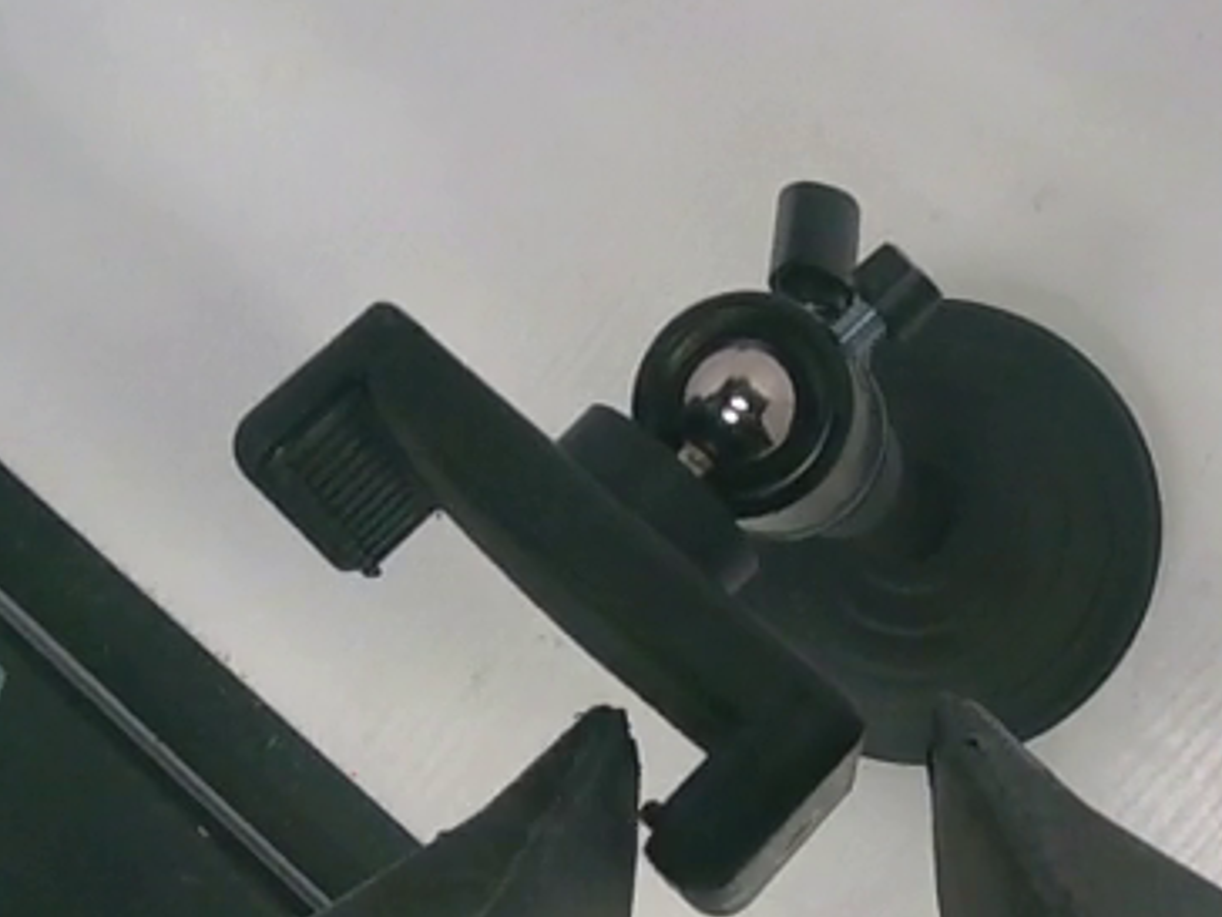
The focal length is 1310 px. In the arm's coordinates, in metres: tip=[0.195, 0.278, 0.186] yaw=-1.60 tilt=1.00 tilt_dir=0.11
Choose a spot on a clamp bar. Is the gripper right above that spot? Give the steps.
Clamp bar: at (538, 539)
Going straight down, the gripper lands at: (781, 726)
Gap right in the image ≈ -0.020 m
Gap up in the image ≈ 0.019 m
Image right, in the arm's axes = (cos(yaw), sin(yaw)) = (cos(-1.60), sin(-1.60)) = (-0.029, -1.000)
Image up, in the arm's axes = (-sin(yaw), cos(yaw)) = (1.000, -0.029)
Move = gap right × image right + gap up × image up = -0.020 × (-0.029, -1.000) + 0.019 × (1.000, -0.029) = (0.020, 0.019) m
Goal = tip + move = (0.195, 0.278) + (0.020, 0.019) = (0.215, 0.297) m
Length of the move = √(0.020² + 0.019²) = 0.028 m
Lined up (within 0.02 m)? 0.028 ≥ 0.02, so no
